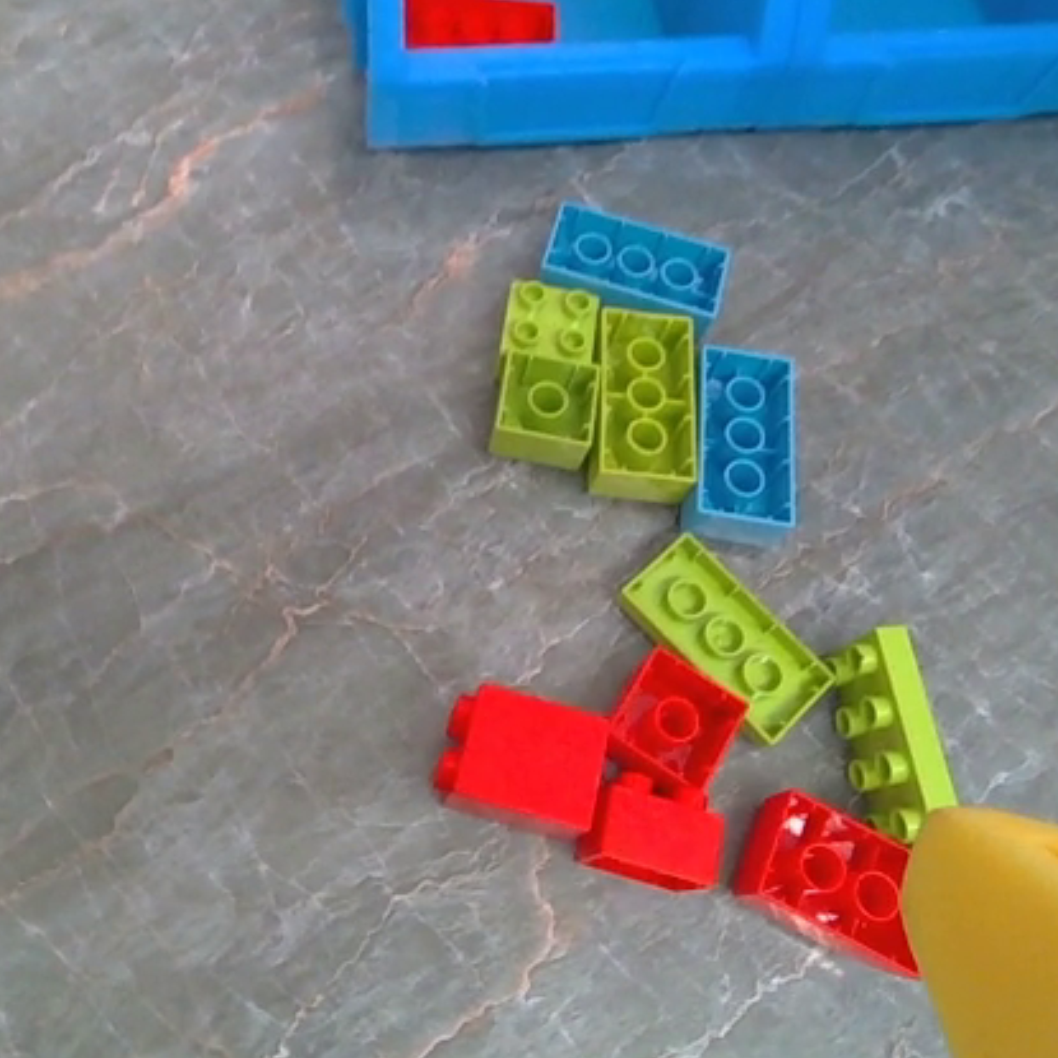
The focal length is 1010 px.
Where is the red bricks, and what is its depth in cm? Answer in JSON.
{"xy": [526, 758], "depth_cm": 27.4}
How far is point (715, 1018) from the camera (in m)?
0.278
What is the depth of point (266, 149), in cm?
39.7
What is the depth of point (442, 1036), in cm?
27.2
